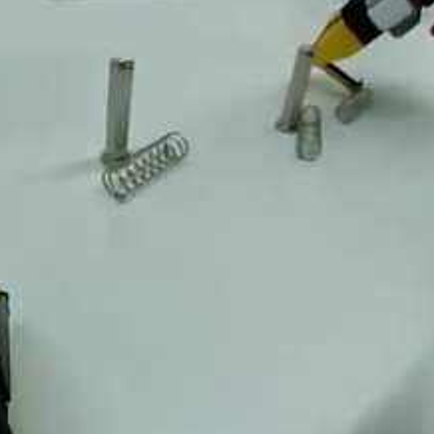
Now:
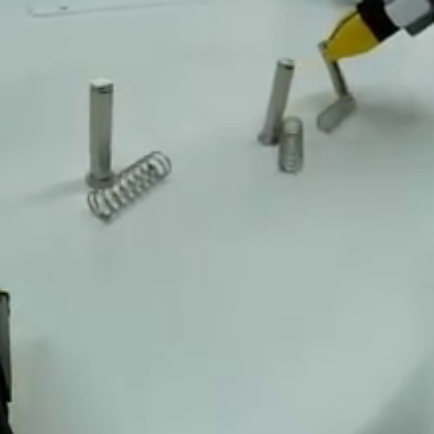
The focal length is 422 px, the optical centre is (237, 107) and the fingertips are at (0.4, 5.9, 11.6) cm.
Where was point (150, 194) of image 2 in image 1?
[167, 176]
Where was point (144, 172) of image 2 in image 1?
[161, 152]
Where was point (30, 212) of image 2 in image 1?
[41, 190]
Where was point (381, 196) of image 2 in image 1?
[397, 187]
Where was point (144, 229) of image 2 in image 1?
[158, 211]
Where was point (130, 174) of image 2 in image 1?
[146, 154]
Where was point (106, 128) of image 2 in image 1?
[125, 105]
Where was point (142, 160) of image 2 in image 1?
[159, 140]
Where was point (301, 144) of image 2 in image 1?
[319, 132]
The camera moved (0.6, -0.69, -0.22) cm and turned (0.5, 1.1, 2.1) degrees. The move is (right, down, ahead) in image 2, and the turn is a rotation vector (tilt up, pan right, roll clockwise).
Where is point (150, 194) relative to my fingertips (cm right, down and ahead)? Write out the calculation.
In image 1: (167, 176)
Lens distortion: too large to triangulate
Depth ~ 21.7 cm
Right of the camera ~ -4.6 cm
Down from the camera ~ 4.7 cm
Offset = (right, down, depth) - fingertips = (-4.6, 4.7, 21.7) - (0.4, 5.9, 11.6) = (-5.0, -1.2, 10.1) cm
Would the fingertips close on that exact spot? no
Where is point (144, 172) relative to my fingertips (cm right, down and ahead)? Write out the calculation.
In image 1: (161, 152)
Lens distortion: small
With the camera's turn undone = (161, 152) rotated by (-0.5, -1.1, -2.1) degrees = (154, 159)
Parallax in y = 159 - 172 = -13 px
Pixels from centre = 159 - 107 = 52 px
Depth = (focal length * move down - pixels from centre * move ahead) / parallax = (422 * (-0.69) - 52 * (-0.22)) / (-13) = (-291.18 - (-11.44)) / (-13) = -279.74 / (-13) = 21.5 cm
Right of the camera ~ -4.9 cm
Down from the camera ~ 3.4 cm
Offset = (right, down, depth) - fingertips = (-4.9, 3.4, 21.5) - (0.4, 5.9, 11.6) = (-5.3, -2.5, 9.9) cm
Would the fingertips close on that exact spot? no
